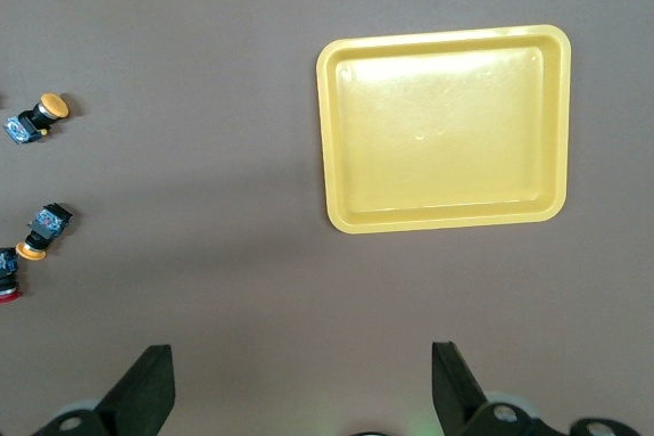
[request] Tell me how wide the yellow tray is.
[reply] I'd say 33.5 cm.
